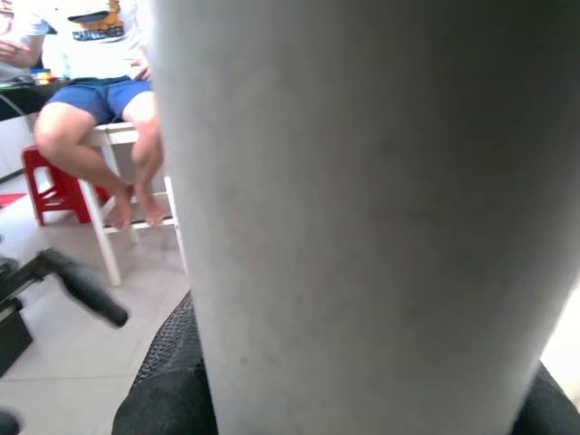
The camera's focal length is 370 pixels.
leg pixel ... column 363, row 208
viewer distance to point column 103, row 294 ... 28 cm
